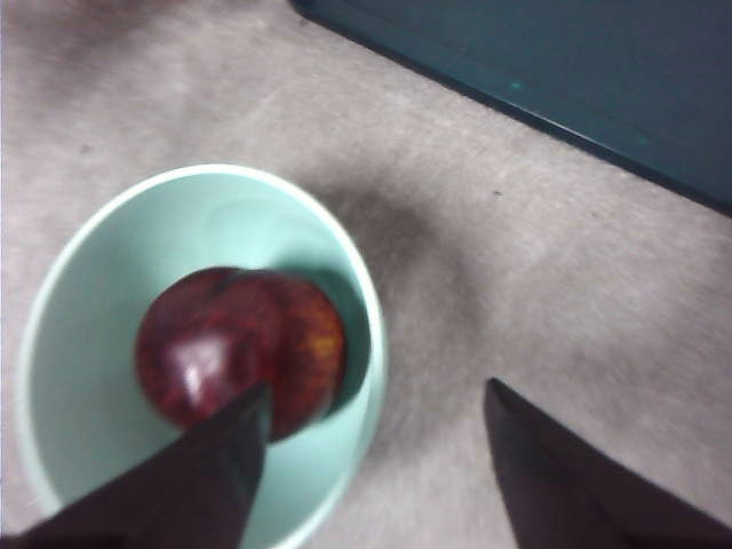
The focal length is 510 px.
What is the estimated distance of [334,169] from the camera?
21.3 centimetres

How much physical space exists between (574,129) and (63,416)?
196mm

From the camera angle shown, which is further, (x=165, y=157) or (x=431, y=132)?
(x=165, y=157)

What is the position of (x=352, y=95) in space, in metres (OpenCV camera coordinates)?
(-0.009, -0.075, 0.217)

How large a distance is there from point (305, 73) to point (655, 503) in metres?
0.206

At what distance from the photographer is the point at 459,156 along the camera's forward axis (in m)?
0.199

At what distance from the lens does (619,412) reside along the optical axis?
0.167m

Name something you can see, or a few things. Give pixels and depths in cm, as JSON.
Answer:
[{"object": "dark flat tray", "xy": [571, 80], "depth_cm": 18.8}, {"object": "teal bowl", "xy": [80, 343], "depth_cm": 17.3}, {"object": "dark maroon plum", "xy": [236, 348], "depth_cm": 14.2}]

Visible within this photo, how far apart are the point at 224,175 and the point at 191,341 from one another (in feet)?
0.180

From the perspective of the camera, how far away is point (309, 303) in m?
0.164

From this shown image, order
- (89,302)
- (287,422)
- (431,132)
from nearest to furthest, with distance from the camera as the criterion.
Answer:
1. (287,422)
2. (89,302)
3. (431,132)

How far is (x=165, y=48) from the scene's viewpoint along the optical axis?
251mm

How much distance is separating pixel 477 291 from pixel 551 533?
108 millimetres

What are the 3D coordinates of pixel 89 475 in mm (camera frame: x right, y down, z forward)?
(-90, 64, 163)

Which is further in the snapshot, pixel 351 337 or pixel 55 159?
pixel 55 159

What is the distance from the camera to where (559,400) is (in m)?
0.173

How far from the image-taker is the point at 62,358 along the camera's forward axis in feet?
0.553

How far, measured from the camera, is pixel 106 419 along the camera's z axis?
0.175m
